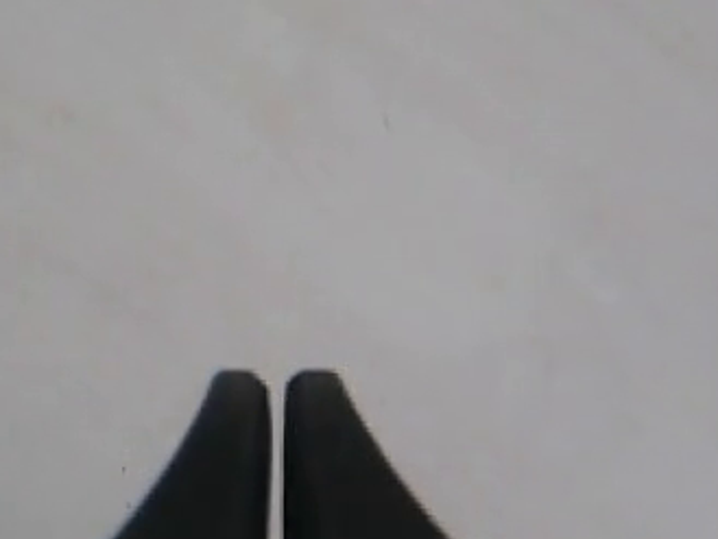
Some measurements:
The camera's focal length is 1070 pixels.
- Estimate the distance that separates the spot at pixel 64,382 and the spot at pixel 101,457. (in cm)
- Approx. 2.9cm.
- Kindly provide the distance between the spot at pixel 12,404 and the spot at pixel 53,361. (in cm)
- Approx. 2.0cm.
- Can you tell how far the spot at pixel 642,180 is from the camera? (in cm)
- Approx. 47.0cm.
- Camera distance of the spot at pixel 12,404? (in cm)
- Approx. 37.6cm.
